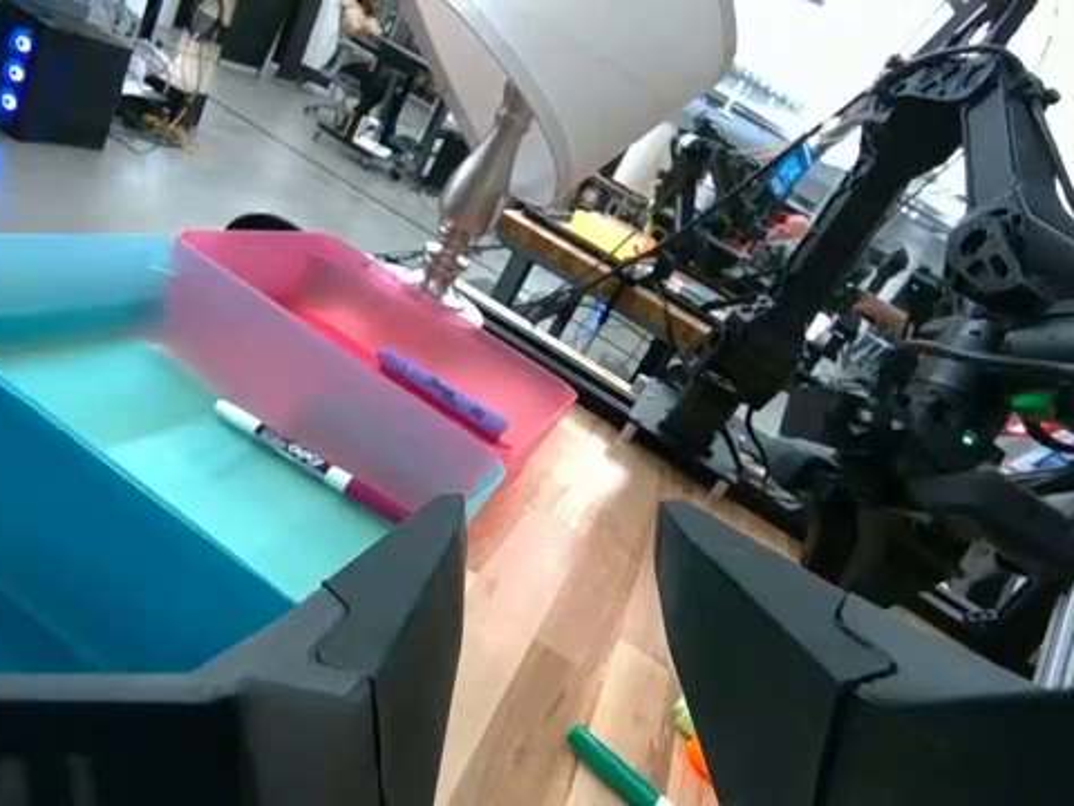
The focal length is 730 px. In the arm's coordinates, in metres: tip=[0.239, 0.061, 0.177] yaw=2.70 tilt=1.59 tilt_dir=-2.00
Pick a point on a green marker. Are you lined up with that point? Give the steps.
Green marker: pixel (600, 760)
Going straight down, the gripper lands: below the image
Error right in the image ≈ 0.119 m
Error up in the image ≈ 0.159 m
Image right, in the arm's axes = (cos(yaw), sin(yaw)) = (cos(2.70), sin(2.70)) = (-0.904, 0.427)
Image up, in the arm's axes = (-sin(yaw), cos(yaw)) = (-0.427, -0.904)
Move = error right × image right + error up × image up = 0.119 × (-0.904, 0.427) + 0.159 × (-0.427, -0.904) = (-0.175, -0.093) m
Target = tip + move = (0.239, 0.061) + (-0.175, -0.093) = (0.064, -0.032) m
Length of the move = √((-0.175)² + (-0.093)²) = 0.198 m
Lined up (within 0.02 m)? 0.198 ≥ 0.02, so no
